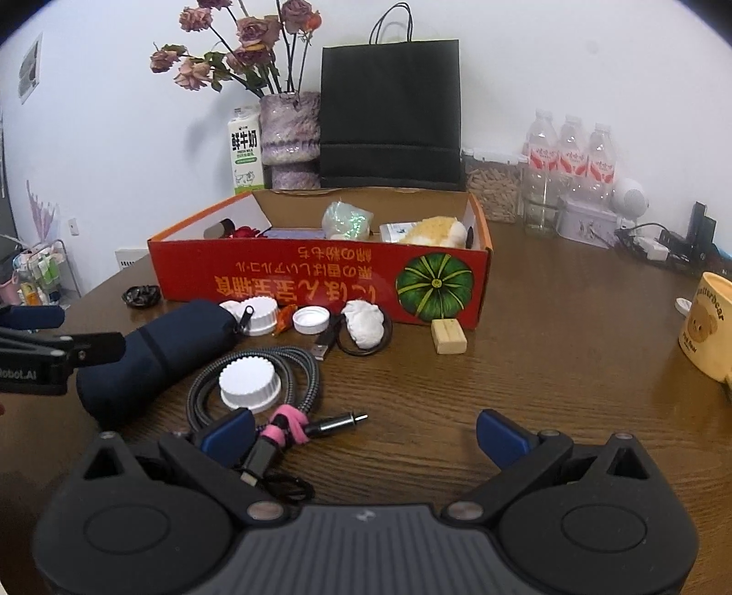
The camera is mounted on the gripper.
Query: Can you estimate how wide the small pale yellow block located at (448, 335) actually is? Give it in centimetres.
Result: 2.5 centimetres.
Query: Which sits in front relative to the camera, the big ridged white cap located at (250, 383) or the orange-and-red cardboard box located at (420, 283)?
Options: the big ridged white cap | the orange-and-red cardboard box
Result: the big ridged white cap
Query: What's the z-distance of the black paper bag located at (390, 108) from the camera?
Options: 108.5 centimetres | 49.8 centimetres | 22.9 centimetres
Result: 49.8 centimetres
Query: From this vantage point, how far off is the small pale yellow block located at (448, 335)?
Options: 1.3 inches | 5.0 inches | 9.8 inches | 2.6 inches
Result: 9.8 inches
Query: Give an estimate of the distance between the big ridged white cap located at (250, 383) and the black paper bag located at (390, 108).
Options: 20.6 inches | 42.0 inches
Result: 20.6 inches
